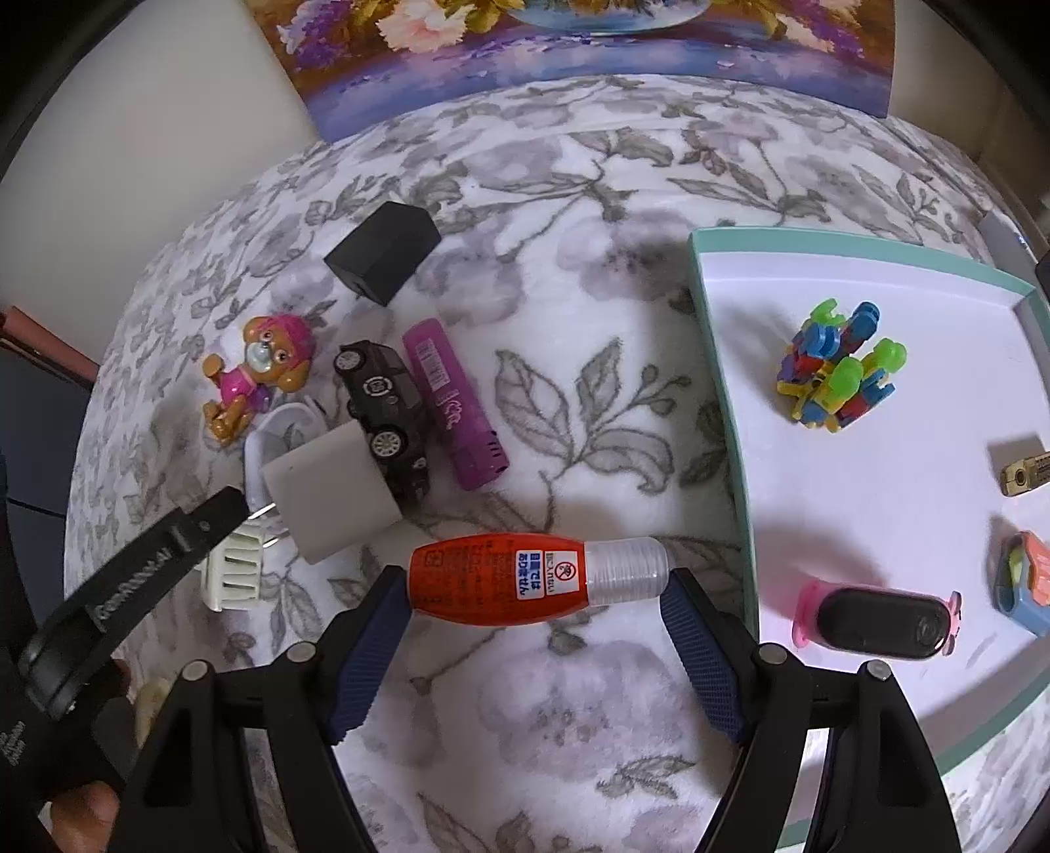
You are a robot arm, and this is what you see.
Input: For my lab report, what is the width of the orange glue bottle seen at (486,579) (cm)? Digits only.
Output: 2.4
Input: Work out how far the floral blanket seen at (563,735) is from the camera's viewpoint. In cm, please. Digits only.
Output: 12.3
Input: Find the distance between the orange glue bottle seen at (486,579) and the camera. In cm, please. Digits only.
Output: 10.3
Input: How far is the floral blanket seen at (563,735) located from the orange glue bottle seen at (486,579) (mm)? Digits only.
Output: 76
